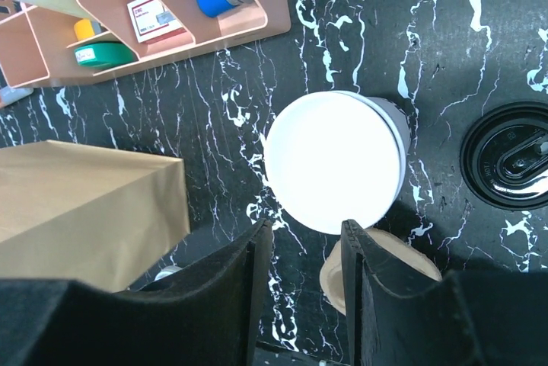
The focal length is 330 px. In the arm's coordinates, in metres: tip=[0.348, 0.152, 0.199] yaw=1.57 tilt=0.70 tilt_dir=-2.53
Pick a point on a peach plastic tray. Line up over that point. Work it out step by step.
Peach plastic tray: pixel (36, 38)
Spot straight below the gripper: (348, 188)
Gap right in the image ≈ -0.347 m
Gap up in the image ≈ 0.102 m
Image right, in the arm's axes = (cos(yaw), sin(yaw)) = (cos(1.57), sin(1.57)) = (0.001, 1.000)
Image up, in the arm's axes = (-sin(yaw), cos(yaw)) = (-1.000, 0.001)
Move = gap right * image right + gap up * image up = -0.347 * (0.001, 1.000) + 0.102 * (-1.000, 0.001) = (-0.102, -0.347) m
New position = tip + move = (0.348, 0.152) + (-0.102, -0.347) = (0.246, -0.195) m
Length of the move = sqrt((-0.102)^2 + (-0.347)^2) = 0.362 m
Lined up already (within 0.02 m)? 0.362 >= 0.02, so no
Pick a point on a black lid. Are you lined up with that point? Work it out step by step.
Black lid: pixel (523, 158)
Spot straight below the gripper: (348, 188)
Gap right in the image ≈ 0.103 m
Gap up in the image ≈ 0.005 m
Image right, in the arm's axes = (cos(yaw), sin(yaw)) = (cos(1.57), sin(1.57)) = (0.001, 1.000)
Image up, in the arm's axes = (-sin(yaw), cos(yaw)) = (-1.000, 0.001)
Move = gap right * image right + gap up * image up = 0.103 * (0.001, 1.000) + 0.005 * (-1.000, 0.001) = (-0.005, 0.103) m
New position = tip + move = (0.348, 0.152) + (-0.005, 0.103) = (0.343, 0.255) m
Length of the move = sqrt((-0.005)^2 + 0.103^2) = 0.103 m
Lined up (within 0.02 m)? 0.103 >= 0.02, so no
